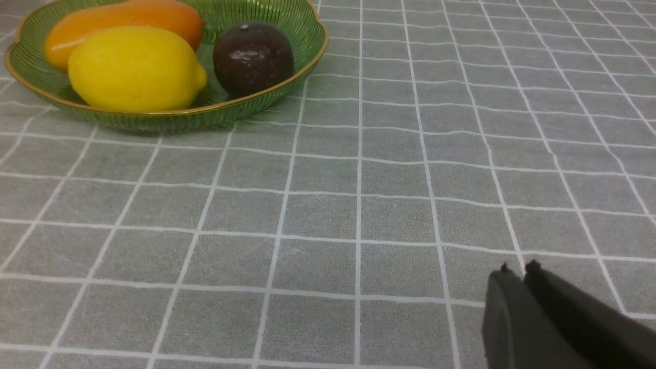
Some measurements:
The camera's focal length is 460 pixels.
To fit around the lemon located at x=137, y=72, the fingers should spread 6 cm.
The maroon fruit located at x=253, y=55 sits 35 cm from the camera.
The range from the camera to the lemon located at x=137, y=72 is 32 cm.
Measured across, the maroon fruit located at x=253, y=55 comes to 6 cm.
